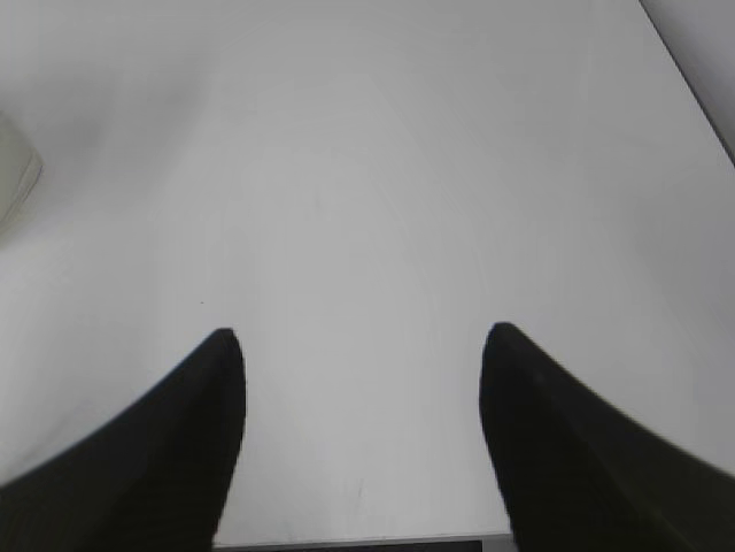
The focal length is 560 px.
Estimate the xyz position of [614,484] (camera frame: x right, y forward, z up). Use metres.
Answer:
(0.028, 0.066, -0.027)

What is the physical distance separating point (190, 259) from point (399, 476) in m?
0.21

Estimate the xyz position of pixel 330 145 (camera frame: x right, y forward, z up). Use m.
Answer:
(-0.034, 0.476, 0.093)

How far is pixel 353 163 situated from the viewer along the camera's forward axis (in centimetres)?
46.4

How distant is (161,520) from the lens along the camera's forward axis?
7.5 centimetres

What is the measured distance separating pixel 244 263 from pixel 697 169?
0.37 meters

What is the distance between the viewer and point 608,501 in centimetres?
6.4

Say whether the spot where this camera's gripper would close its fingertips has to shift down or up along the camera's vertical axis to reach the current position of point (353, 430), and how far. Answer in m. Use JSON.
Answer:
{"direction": "down", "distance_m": 0.080}

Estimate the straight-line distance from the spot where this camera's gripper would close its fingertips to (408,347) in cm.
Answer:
25.4

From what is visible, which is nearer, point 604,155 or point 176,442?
point 176,442

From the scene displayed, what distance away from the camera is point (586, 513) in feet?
0.23

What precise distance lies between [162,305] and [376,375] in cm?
15.5

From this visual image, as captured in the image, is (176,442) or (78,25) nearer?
(176,442)

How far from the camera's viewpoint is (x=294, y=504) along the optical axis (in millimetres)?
315

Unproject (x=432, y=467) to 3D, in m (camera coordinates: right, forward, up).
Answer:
(0.036, 0.327, -0.123)

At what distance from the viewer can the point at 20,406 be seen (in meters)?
0.35

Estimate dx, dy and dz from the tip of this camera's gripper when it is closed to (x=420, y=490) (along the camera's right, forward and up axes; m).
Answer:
(0.030, 0.199, -0.107)

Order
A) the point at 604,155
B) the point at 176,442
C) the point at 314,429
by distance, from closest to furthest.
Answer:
1. the point at 176,442
2. the point at 314,429
3. the point at 604,155

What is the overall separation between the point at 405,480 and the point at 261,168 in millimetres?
265

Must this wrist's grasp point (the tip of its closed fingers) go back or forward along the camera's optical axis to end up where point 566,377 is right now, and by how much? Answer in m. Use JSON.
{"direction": "back", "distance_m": 0.027}

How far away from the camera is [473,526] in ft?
1.01

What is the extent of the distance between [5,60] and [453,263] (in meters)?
0.46

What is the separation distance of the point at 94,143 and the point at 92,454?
1.514 ft

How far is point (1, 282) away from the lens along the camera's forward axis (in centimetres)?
39.9

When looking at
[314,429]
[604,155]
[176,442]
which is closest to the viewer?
[176,442]

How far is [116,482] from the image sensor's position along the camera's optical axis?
0.07 meters

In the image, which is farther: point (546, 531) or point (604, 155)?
point (604, 155)
